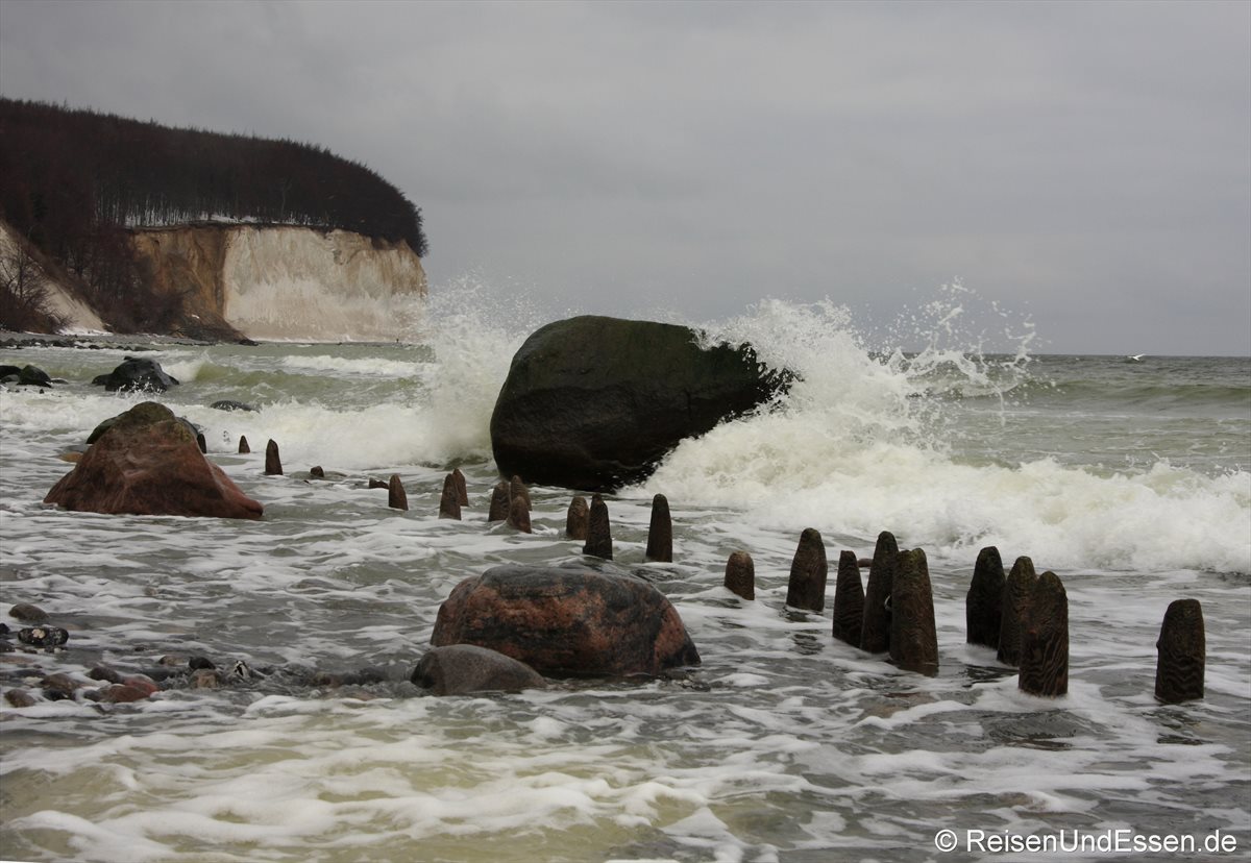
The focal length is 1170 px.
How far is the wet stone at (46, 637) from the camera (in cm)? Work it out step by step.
Edge pixels: (17, 632), (67, 641)
Physical size ≈ 23.2 cm
Apparent size = √((67 - 17)² + (641 - 632)²) = 51 px
Distance = focal length · physical size / apparent size = 1170 · 23.2 / 51 = 532.2 cm
